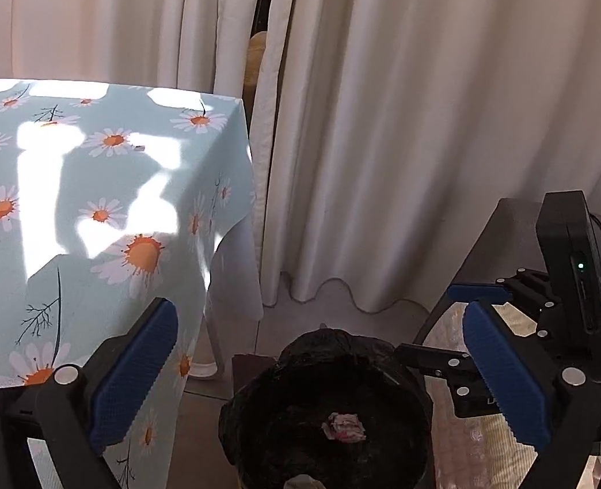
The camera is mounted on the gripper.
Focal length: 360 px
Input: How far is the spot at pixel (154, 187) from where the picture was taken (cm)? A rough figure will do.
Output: 25 centimetres
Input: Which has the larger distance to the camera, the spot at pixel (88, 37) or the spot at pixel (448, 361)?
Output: the spot at pixel (88, 37)
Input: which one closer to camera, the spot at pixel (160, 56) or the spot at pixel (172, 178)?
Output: the spot at pixel (172, 178)
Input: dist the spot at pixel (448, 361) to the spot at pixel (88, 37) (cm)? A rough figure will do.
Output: 93 centimetres
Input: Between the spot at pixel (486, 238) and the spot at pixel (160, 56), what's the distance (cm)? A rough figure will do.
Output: 79 centimetres
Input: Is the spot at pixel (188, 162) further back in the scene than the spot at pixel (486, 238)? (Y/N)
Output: N
